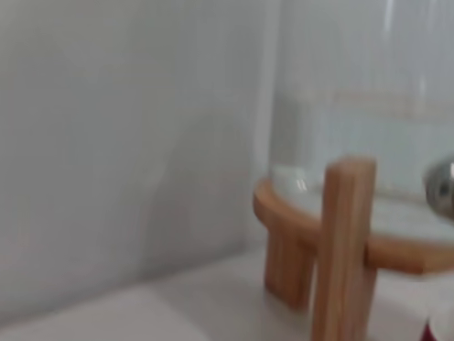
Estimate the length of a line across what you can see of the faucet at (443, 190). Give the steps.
Physical span: about 2.7 cm
Edges: (443, 159), (443, 216)
Span in pixels = 216 - 159 = 57 px
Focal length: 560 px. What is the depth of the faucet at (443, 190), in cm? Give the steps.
Depth = focal length * physical span / span in pixels = 560 * 2.7 / 57 = 26.5 cm
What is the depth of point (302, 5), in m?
0.32
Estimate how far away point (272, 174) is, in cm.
33.5
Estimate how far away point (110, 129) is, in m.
0.39
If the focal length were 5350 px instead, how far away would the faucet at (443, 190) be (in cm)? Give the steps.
Depth = focal length * physical span / span in pixels = 5350 * 2.7 / 57 = 253.4 cm
